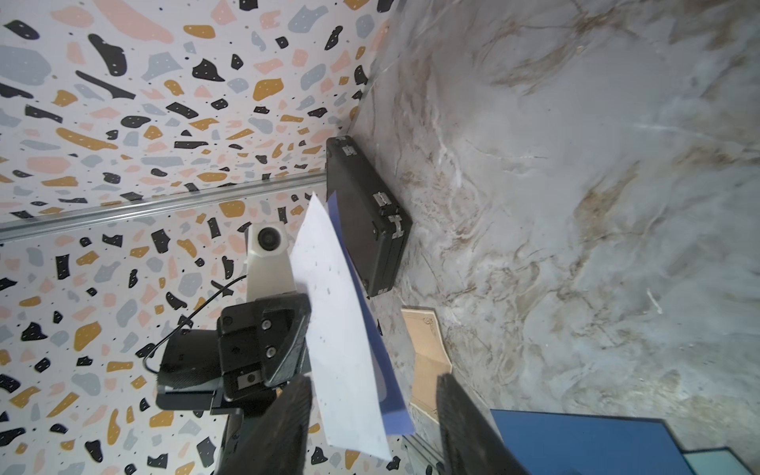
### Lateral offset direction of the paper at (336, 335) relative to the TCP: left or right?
left

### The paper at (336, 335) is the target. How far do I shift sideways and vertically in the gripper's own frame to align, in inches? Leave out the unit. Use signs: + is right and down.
[-0.9, 1.1]

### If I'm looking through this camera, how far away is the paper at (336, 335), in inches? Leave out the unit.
6.0

